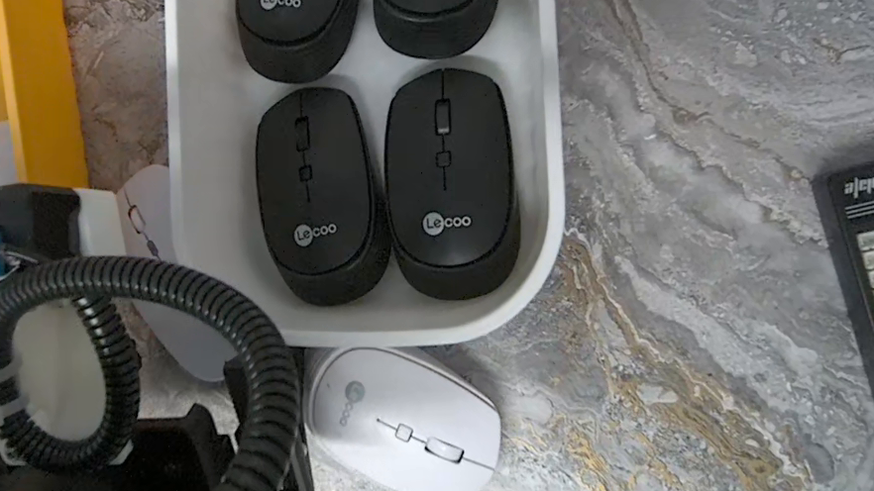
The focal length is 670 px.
> In the real world, how wide is the black mouse at <447, 128>? Roughly is fine.
Approximately 6 centimetres
